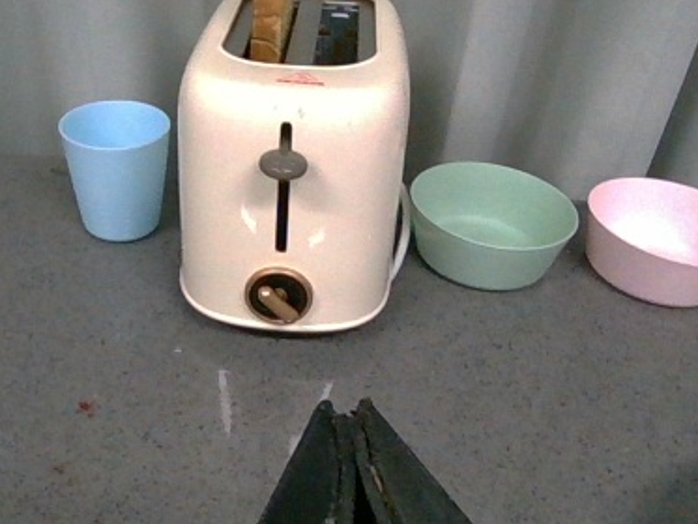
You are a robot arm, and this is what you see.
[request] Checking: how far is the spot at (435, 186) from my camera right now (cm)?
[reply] Maybe 61.1 cm.
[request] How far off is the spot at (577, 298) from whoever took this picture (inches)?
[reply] That's 21.5 in.
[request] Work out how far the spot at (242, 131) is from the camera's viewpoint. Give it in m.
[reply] The depth is 0.383 m.
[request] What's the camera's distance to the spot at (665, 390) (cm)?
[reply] I'd estimate 47.3 cm.
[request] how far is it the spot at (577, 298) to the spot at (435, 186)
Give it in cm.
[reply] Somewhere around 14.2 cm.
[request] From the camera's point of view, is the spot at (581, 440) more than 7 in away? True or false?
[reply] true
